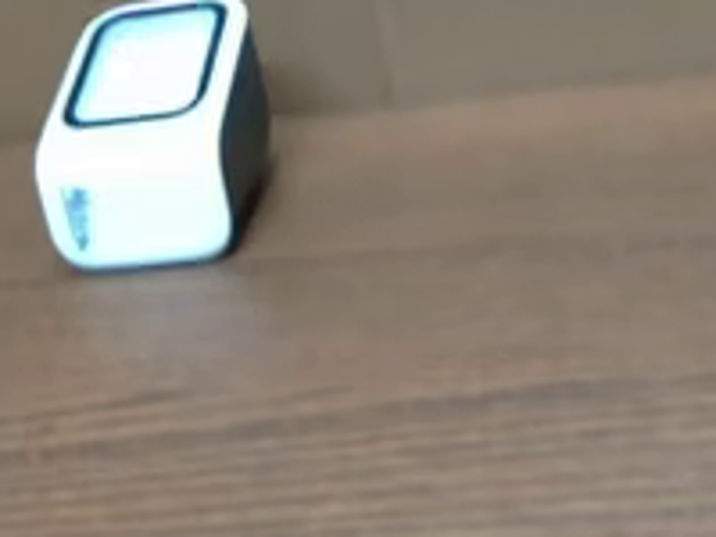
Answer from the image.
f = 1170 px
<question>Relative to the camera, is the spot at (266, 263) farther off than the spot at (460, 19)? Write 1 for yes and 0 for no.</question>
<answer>0</answer>
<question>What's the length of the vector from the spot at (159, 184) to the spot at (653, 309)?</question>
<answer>22.2 cm</answer>
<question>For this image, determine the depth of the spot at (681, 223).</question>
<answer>47.3 cm or so.</answer>
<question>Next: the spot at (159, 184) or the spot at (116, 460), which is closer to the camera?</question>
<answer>The closer one is the spot at (116, 460).</answer>
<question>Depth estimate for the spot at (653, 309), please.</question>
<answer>It's roughly 42.9 cm from the lens.</answer>
